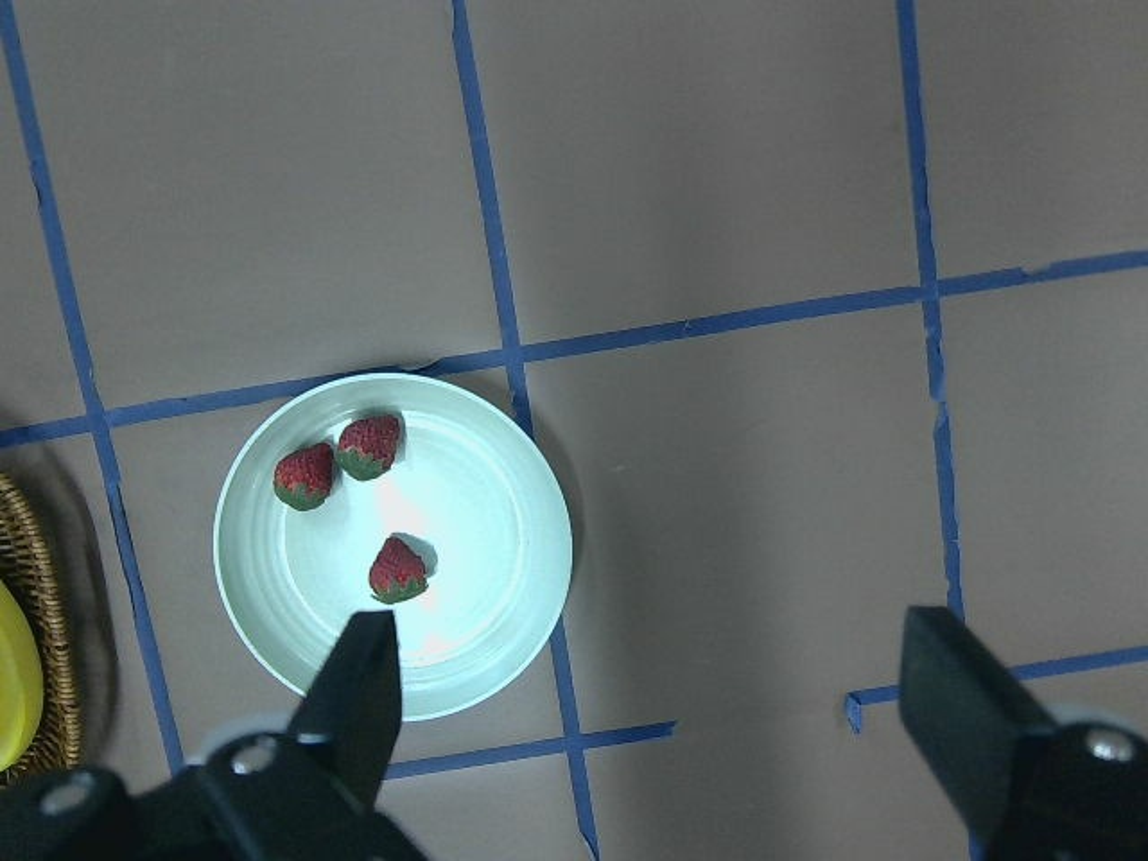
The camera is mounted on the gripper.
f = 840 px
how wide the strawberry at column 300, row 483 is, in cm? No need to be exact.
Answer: 3 cm
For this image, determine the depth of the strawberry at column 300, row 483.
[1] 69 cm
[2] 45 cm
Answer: 2
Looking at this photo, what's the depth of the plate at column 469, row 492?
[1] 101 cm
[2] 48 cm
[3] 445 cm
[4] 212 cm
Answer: 2
